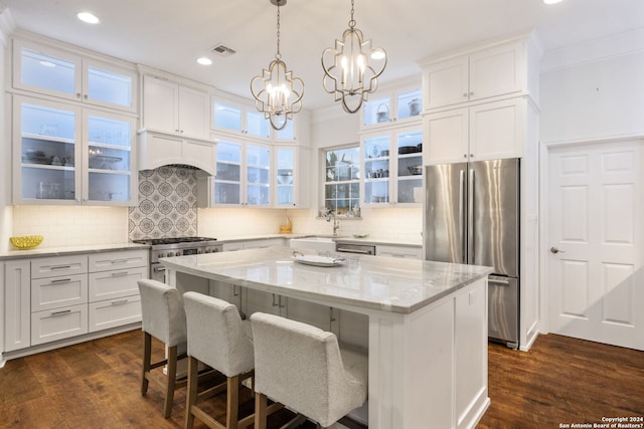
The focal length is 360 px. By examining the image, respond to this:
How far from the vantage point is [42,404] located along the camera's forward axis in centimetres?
244

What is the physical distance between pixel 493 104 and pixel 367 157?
186cm

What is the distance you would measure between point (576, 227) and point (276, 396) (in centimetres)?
370

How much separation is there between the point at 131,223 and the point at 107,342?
1.44 m

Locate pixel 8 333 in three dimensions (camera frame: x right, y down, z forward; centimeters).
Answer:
(-277, 105, 314)

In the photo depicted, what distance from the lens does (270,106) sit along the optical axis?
272 cm

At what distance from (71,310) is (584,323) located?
17.2ft

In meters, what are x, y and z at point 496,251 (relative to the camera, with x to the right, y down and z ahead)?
(1.73, 0.37, 3.51)

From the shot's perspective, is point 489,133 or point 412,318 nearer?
point 412,318

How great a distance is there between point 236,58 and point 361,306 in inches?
138

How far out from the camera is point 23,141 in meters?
3.45

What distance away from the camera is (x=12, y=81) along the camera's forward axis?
3348 millimetres

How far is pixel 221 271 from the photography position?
2219 mm

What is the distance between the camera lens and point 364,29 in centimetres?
338

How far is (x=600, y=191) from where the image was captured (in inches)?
143

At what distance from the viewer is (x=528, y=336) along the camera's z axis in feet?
11.7

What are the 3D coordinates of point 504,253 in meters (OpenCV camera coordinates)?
(1.79, 0.38, 3.47)

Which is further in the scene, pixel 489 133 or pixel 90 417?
pixel 489 133

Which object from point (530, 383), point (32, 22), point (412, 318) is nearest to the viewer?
point (412, 318)

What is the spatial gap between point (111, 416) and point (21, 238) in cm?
226

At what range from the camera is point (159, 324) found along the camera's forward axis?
7.47 feet

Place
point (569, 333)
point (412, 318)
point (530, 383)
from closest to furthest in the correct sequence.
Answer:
point (412, 318) → point (530, 383) → point (569, 333)
